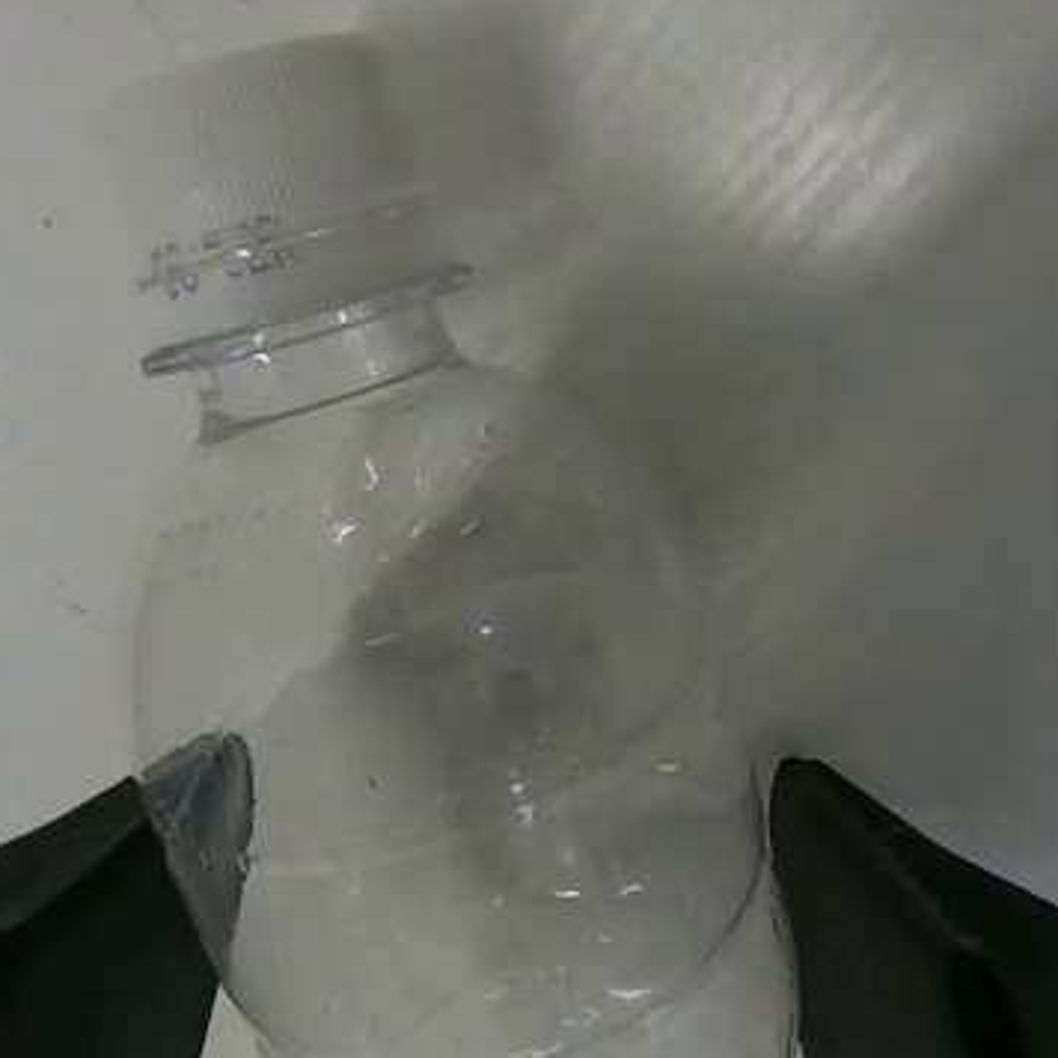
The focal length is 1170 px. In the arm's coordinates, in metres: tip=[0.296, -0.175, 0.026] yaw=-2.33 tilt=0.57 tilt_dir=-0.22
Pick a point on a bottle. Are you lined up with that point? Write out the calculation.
Bottle: at (453, 797)
Going straight down, the gripper lands at: (508, 774)
Gap right in the picture ≈ 0.002 m
Gap up in the picture ≈ 0.010 m
Picture right, in the arm's axes = (cos(yaw), sin(yaw)) = (cos(-2.33), sin(-2.33)) = (-0.688, -0.725)
Picture up, in the arm's axes = (-sin(yaw), cos(yaw)) = (0.725, -0.688)
Move = gap right · picture right + gap up · picture up = 0.002 · (-0.688, -0.725) + 0.010 · (0.725, -0.688) = (0.006, -0.008) m
Target = tip + move = (0.296, -0.175) + (0.006, -0.008) = (0.302, -0.183) m
Length of the move = √(0.006² + (-0.008)²) = 0.010 m
Lined up (within 0.02 m)? 0.010 < 0.02, so yes
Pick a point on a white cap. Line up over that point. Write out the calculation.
White cap: at (268, 170)
Going straight down, the gripper lands at: (508, 774)
Gap right in the picture ≈ -0.029 m
Gap up in the picture ≈ 0.072 m
Picture right, in the arm's axes = (cos(yaw), sin(yaw)) = (cos(-2.33), sin(-2.33)) = (-0.688, -0.725)
Picture up, in the arm's axes = (-sin(yaw), cos(yaw)) = (0.725, -0.688)
Move = gap right · picture right + gap up · picture up = -0.029 · (-0.688, -0.725) + 0.072 · (0.725, -0.688) = (0.072, -0.029) m
Target = tip + move = (0.296, -0.175) + (0.072, -0.029) = (0.368, -0.204) m
Length of the move = √(0.072² + (-0.029)²) = 0.078 m
Lined up before the move (within 0.02 m)? 0.078 ≥ 0.02, so no
